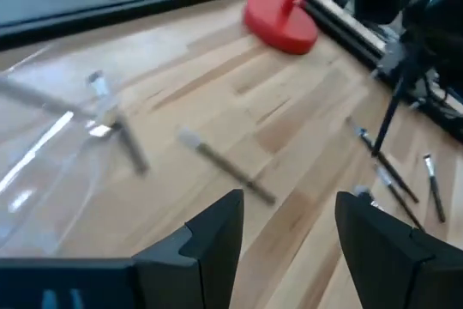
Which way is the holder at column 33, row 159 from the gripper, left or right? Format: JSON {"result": "left"}
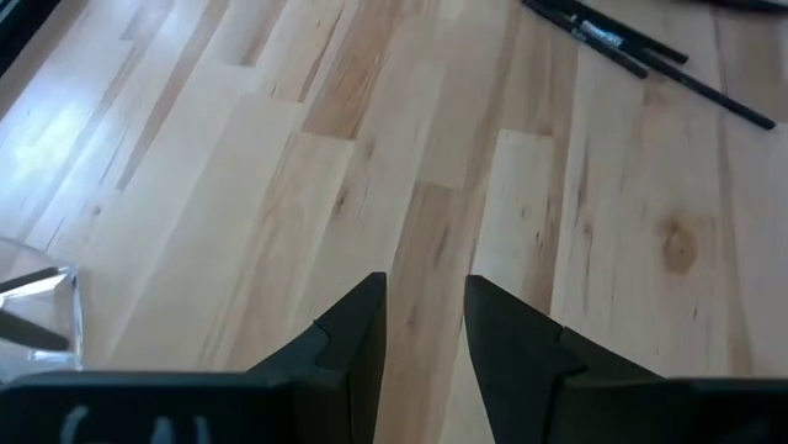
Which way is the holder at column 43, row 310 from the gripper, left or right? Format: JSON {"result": "left"}
